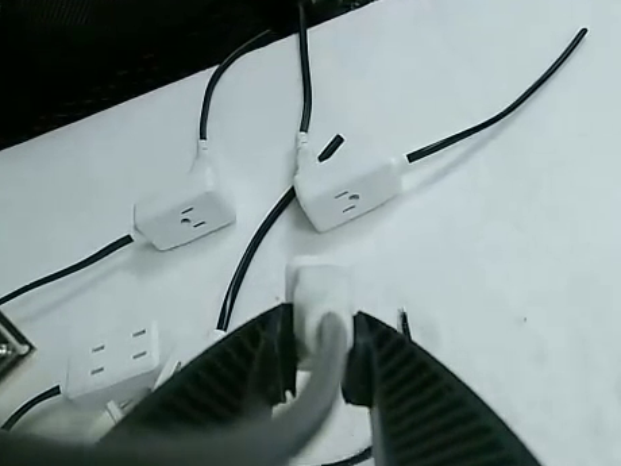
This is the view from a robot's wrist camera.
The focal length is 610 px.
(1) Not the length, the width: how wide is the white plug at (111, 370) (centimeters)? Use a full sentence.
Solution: For the white plug at (111, 370), the width is 3.1 centimeters.
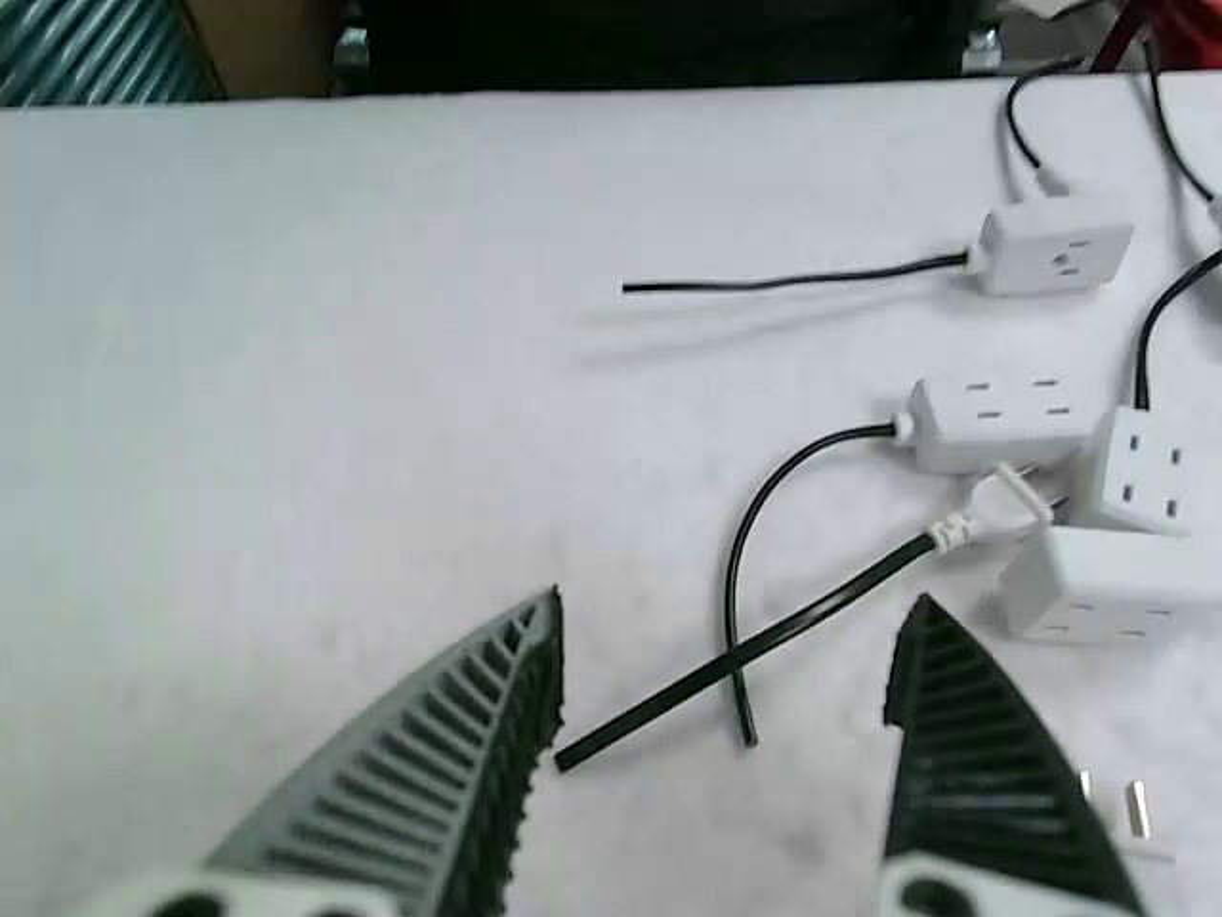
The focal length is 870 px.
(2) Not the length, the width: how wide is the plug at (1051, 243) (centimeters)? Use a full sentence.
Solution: For the plug at (1051, 243), the width is 2.9 centimeters.
